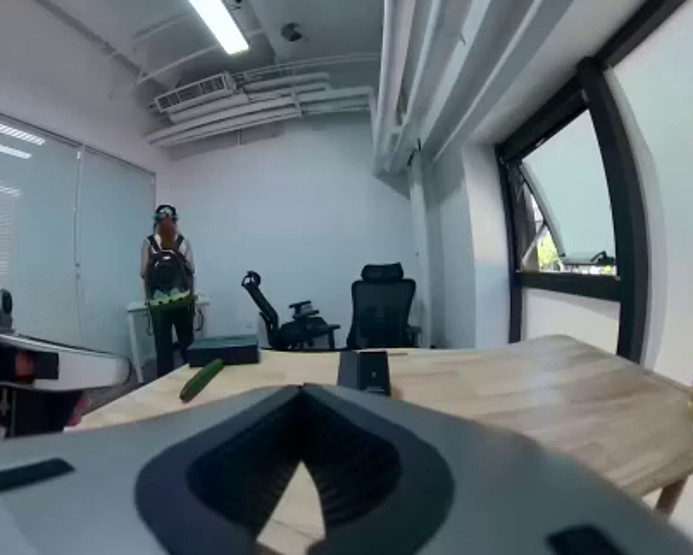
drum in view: No.
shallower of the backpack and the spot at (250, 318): The backpack.
